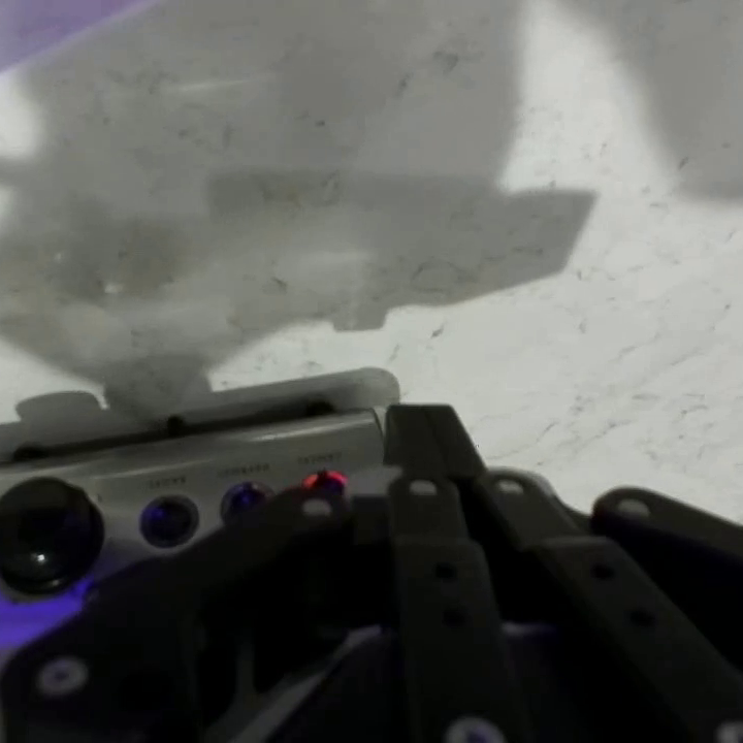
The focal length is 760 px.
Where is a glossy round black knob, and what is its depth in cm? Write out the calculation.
Pixel: (43, 538)
Opposite edges: (19, 484), (70, 586)
Size in pixels = √((70 - 19)² + (586 - 484)²) = 114 px
Actual size ≈ 3.0 cm
Depth = focal length · actual size / size in pixels = 760 · 3.0 / 114 = 20.0 cm
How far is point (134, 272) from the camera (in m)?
0.205
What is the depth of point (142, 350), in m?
0.230
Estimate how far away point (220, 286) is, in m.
0.215
